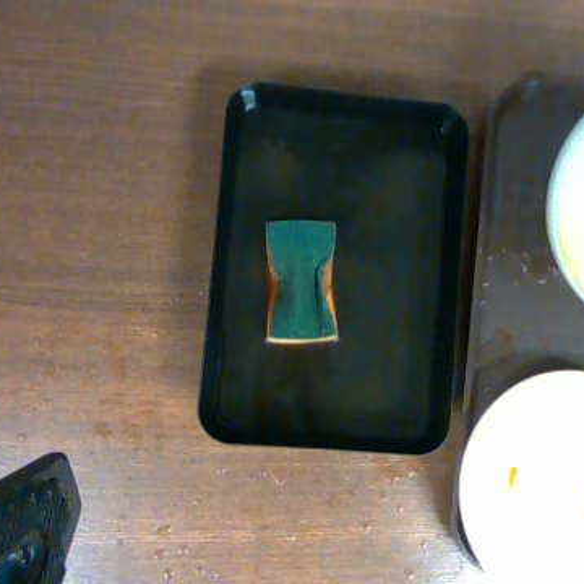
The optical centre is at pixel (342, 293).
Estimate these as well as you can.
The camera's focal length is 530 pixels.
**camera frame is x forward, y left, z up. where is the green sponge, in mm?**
(406, 32, 40)

